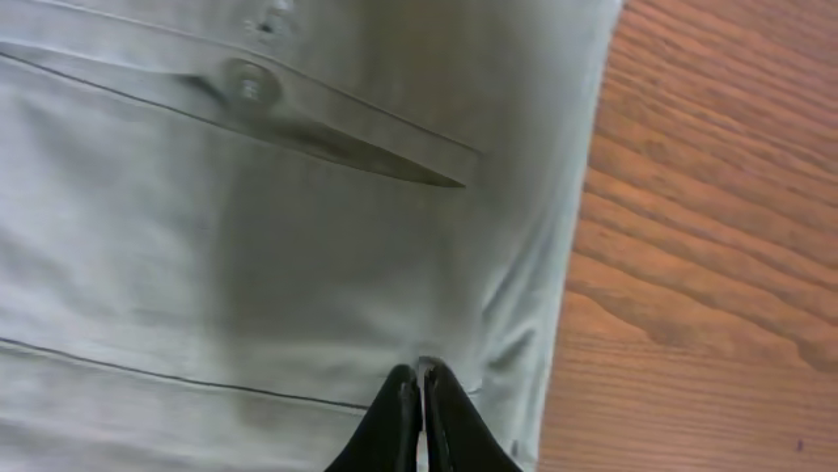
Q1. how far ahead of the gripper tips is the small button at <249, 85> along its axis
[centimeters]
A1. 5.3 centimeters.

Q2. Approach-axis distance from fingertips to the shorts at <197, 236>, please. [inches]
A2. 1.4 inches.

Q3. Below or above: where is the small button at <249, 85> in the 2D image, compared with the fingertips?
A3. Above.

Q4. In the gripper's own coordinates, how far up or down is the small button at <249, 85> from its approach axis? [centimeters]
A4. 5.8 centimeters up.

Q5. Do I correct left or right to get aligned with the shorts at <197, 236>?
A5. Left.

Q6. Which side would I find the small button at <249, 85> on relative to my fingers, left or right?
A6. Left.

